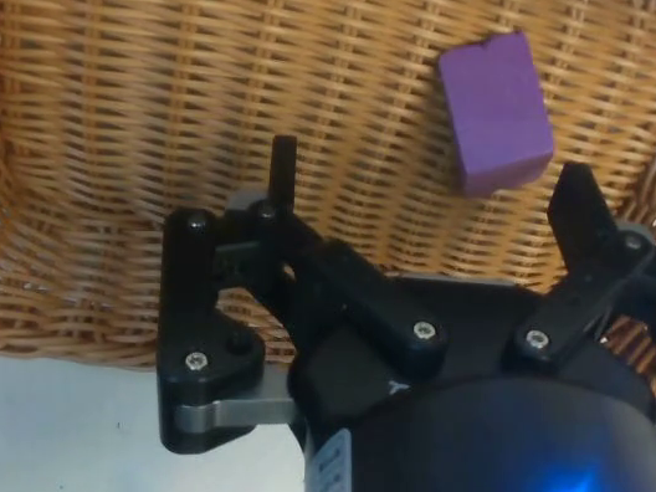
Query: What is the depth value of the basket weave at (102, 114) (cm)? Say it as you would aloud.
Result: Twenty-six centimetres.
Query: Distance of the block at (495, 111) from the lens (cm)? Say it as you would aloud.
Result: Twenty-five centimetres.
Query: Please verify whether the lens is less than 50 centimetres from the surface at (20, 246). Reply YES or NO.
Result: YES.
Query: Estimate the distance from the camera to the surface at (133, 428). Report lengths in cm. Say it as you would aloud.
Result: Thirty-nine centimetres.
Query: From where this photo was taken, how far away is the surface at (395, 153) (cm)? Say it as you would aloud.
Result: Twenty-eight centimetres.
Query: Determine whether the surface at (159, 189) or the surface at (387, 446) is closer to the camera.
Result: The surface at (387, 446).
